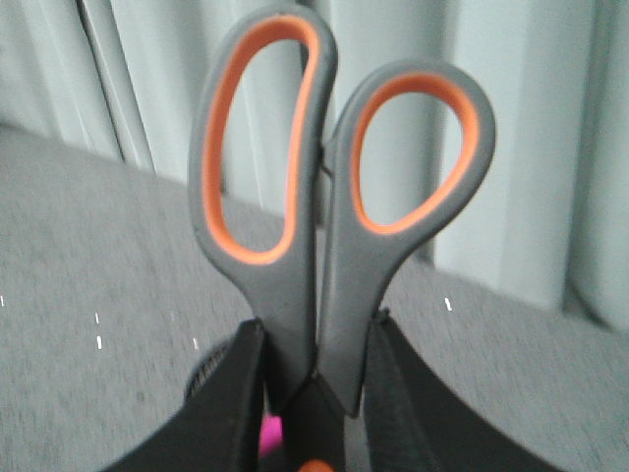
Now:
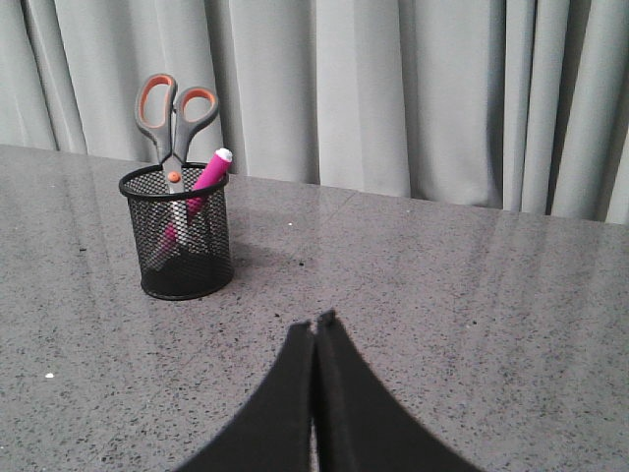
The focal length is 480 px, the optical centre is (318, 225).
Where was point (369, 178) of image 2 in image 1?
[507, 278]
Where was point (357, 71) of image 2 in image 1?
[517, 147]
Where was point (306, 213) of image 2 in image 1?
[421, 339]
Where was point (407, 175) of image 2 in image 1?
[563, 279]
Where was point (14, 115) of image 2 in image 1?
[76, 117]
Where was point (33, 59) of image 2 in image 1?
[94, 59]
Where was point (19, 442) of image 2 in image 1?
out of view
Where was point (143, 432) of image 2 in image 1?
out of view
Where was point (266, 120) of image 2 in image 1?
[373, 181]
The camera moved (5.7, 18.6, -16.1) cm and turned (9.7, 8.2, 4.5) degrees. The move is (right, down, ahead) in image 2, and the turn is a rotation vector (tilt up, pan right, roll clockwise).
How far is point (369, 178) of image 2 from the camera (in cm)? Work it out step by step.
Match in image 1: (507, 278)
Lens distortion: small
Without the rotation = (507, 278) rotated by (-9.7, -8.2, -4.5) degrees = (442, 346)
Disparity in y = 346 - 178 = 168 px
Pixels from centre = 346 - 225 = 121 px
Depth = (focal length * move down - pixels from centre * move ahead) / disparity = (480 * 18.6 - 121 * (-16.1)) / 168 = (8928 - (-1948.1)) / 168 = 10876.1 / 168 = 64.7 cm
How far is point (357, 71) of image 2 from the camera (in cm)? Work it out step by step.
Match in image 1: (517, 147)
Lens distortion: small
Without the rotation = (517, 147) rotated by (-9.7, -8.2, -4.5) degrees = (435, 219)
Disparity in y = 219 - 71 = 148 px
Pixels from centre = 219 - 225 = -6 px
Depth = (focal length * move down - pixels from centre * move ahead) / disparity = (480 * 18.6 - (-6) * (-16.1)) / 148 = (8928 - 96.6) / 148 = 8831.4 / 148 = 59.7 cm
